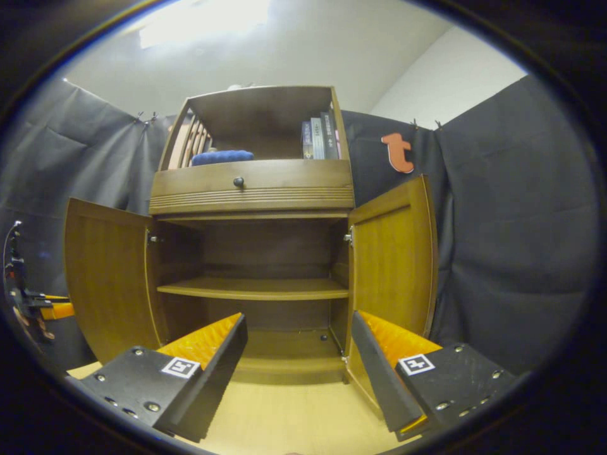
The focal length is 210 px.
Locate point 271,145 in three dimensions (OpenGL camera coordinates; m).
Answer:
(-0.163, 0.485, -0.970)

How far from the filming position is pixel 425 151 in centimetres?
106.1

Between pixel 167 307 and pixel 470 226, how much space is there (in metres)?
1.410

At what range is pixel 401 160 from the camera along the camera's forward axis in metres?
1.036

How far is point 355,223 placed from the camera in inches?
18.97

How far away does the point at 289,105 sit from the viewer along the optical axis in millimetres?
745

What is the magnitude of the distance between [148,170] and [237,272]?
2.501ft

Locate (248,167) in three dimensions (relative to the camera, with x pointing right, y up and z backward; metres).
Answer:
(-0.148, 0.183, -0.510)

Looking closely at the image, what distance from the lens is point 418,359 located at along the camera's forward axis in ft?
0.212

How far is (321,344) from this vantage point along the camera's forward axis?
2.246 ft

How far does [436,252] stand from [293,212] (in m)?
0.357

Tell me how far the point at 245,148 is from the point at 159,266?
30.63 inches

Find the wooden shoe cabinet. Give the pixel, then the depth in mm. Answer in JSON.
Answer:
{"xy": [253, 189], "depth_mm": 498}

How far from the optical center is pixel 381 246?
1.156 ft

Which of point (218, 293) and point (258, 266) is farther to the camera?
point (258, 266)

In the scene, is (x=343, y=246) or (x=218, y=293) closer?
(x=218, y=293)

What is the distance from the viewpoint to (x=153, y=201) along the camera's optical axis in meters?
0.461
